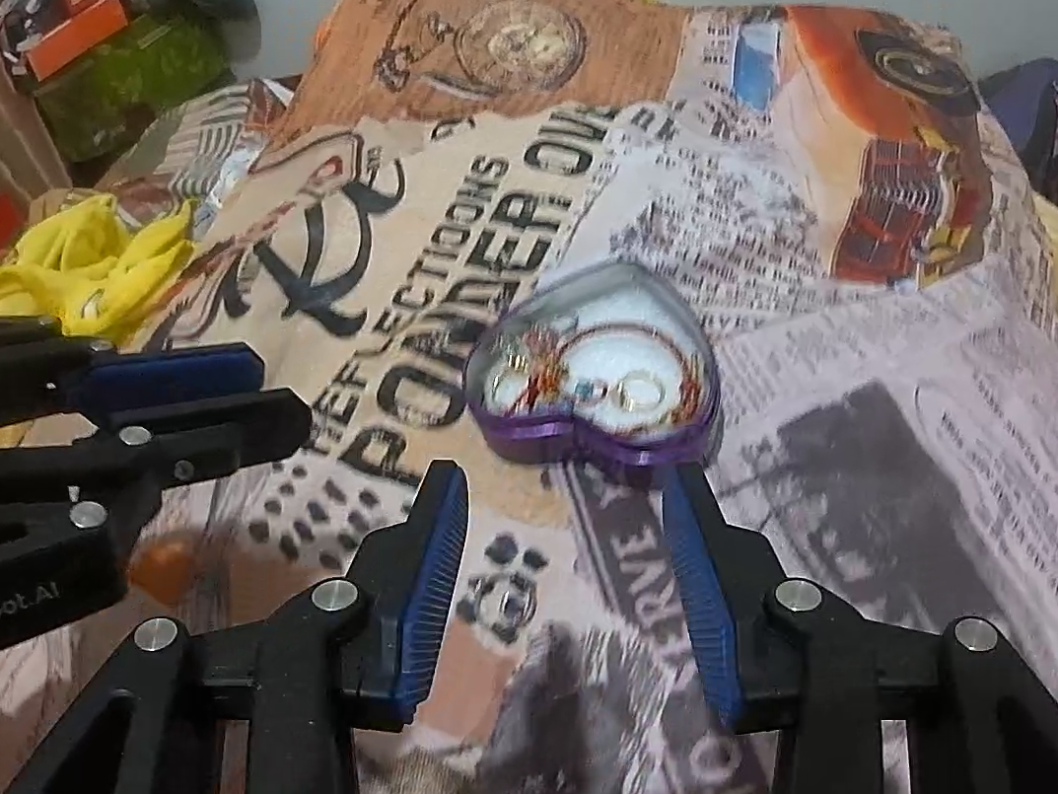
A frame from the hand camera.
1. Horizontal direction for moving the purple heart-shaped jewelry box seen at column 601, row 370 to the yellow cloth seen at column 75, row 268? (left/right)
Left
2. Suppose the fingers open to 4 cm. Is the purple heart-shaped jewelry box seen at column 601, row 370 narrow enough to slip between them?
No
3. Does the yellow cloth seen at column 75, row 268 lie closer to the camera than the purple heart-shaped jewelry box seen at column 601, row 370, or farther from it?
Farther
